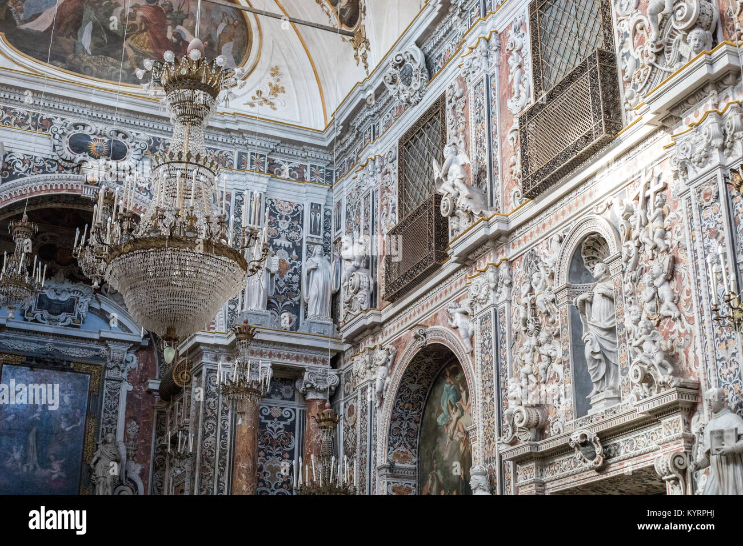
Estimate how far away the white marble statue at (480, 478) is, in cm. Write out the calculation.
Opposite edges: (477, 464), (481, 495)
Real size: about 34.3 cm
Size in the image = sqrt((481 - 477)^2 + (495 - 464)^2) = 31 px
Focal length: about 920 px
Depth = focal length * real size / size in the image = 920 * 34.3 / 31 = 1017.9 cm
